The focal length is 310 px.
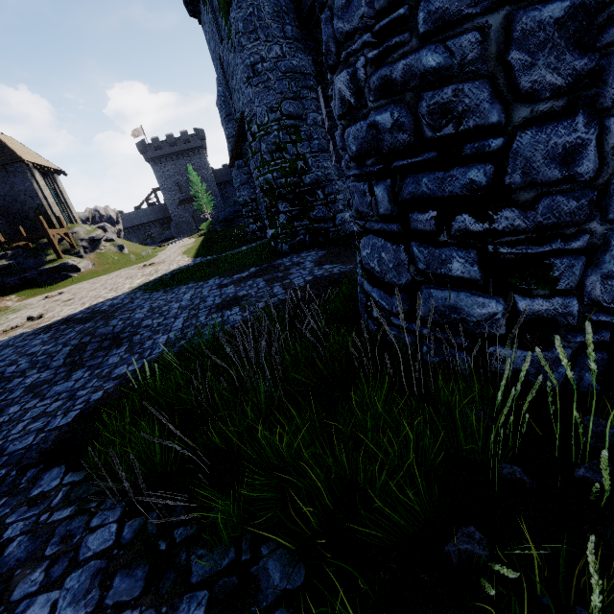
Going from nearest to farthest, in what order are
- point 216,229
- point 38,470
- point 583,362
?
point 583,362, point 38,470, point 216,229

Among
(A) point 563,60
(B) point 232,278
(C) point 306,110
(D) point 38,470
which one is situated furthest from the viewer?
(C) point 306,110

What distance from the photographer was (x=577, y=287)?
2715 mm

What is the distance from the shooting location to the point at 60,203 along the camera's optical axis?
30.0m

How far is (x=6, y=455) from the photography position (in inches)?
165

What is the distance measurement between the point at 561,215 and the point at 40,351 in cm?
1060

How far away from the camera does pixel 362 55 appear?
3.20 m

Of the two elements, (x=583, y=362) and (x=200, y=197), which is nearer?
(x=583, y=362)

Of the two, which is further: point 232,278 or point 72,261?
point 72,261

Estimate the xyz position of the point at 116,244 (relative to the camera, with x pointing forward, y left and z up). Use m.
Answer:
(29.86, 18.52, 6.11)

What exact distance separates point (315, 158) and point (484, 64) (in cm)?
1117

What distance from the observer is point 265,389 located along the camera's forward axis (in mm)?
3936

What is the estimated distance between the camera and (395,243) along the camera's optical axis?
12.1 ft

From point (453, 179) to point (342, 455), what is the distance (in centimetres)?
275

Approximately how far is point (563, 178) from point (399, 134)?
1.49m

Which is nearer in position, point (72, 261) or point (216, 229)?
point (72, 261)

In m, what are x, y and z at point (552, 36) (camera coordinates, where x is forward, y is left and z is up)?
(2.30, -1.84, 2.02)

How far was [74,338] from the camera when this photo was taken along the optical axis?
8289 mm

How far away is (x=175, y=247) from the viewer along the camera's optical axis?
3170cm

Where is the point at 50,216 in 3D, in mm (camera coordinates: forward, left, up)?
(27141, 22688, 8015)

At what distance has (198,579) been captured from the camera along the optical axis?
221 cm

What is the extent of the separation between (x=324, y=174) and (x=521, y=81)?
11377mm

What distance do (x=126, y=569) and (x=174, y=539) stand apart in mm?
356
